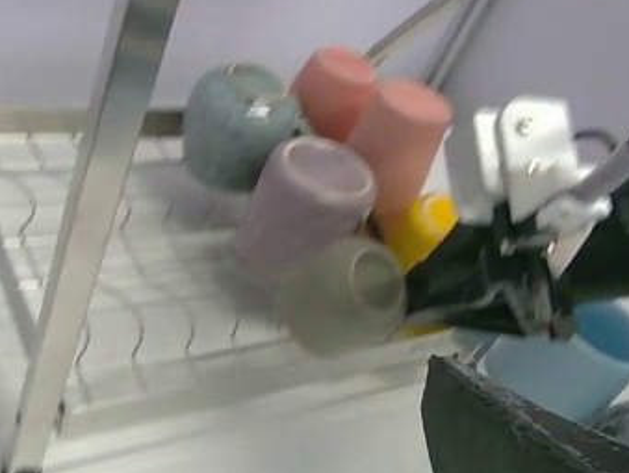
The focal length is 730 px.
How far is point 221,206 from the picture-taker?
681mm

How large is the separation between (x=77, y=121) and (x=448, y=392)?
525mm

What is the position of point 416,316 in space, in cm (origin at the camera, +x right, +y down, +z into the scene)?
(5.7, 4.6, 42.7)

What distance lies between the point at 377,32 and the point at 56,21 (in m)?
0.421

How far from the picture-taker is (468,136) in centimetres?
31.3

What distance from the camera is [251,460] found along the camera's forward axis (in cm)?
48.3

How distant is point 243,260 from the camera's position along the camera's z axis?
56.0 centimetres

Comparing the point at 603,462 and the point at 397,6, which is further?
the point at 397,6

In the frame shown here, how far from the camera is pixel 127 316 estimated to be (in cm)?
53.4

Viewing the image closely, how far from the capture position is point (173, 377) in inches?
20.02

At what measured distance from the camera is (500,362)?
0.641 metres

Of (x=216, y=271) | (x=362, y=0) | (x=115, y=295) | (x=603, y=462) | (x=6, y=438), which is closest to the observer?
(x=603, y=462)

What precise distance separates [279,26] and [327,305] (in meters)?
0.493

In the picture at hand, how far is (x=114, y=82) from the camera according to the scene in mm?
257

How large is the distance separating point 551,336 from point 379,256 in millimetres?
101

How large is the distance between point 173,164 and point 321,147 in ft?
0.667

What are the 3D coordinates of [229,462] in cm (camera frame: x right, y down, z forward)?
(-5.7, 15.1, 47.5)

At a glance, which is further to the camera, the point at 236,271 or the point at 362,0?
the point at 362,0

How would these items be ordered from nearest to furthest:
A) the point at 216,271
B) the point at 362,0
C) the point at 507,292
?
the point at 507,292 < the point at 216,271 < the point at 362,0

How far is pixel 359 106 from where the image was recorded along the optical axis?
62.0 cm

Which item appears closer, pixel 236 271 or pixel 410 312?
pixel 410 312

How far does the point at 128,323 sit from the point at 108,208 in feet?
0.822

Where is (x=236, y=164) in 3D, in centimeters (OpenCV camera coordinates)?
(-6.4, -5.8, 58.8)
